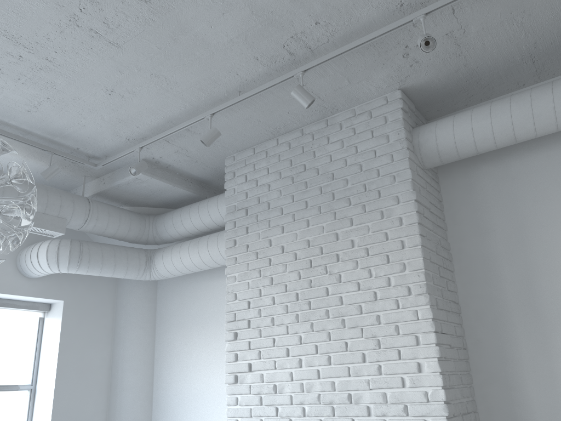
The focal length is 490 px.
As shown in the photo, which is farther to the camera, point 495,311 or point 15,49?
point 495,311

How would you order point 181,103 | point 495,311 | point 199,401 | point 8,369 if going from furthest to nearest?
1. point 8,369
2. point 199,401
3. point 181,103
4. point 495,311

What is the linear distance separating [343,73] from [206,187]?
2145 millimetres

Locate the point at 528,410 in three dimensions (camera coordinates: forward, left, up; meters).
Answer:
(2.99, -1.53, -1.23)

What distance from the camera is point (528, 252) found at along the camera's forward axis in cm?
321

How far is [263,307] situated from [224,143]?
1.40 metres

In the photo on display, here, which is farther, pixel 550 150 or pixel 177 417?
pixel 177 417

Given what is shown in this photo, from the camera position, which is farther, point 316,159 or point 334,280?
point 316,159

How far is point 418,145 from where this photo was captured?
335 cm

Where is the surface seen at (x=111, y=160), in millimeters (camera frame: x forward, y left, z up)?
(4121, 1433, 421)

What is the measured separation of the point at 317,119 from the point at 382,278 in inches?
53.8

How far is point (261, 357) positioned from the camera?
3567mm

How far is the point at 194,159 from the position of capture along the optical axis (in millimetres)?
4347

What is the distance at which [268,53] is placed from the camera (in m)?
3.01

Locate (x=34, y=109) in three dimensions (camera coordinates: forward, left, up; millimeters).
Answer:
(3486, 1763, 721)

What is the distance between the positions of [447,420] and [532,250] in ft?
4.16

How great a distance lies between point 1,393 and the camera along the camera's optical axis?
887 inches

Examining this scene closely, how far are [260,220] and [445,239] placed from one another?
55.4 inches

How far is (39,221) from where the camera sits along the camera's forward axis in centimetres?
402

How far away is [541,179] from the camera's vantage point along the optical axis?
129 inches

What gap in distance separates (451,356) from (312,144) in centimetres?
180

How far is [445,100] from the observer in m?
3.60

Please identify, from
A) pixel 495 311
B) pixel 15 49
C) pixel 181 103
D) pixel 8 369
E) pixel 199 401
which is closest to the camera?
pixel 15 49
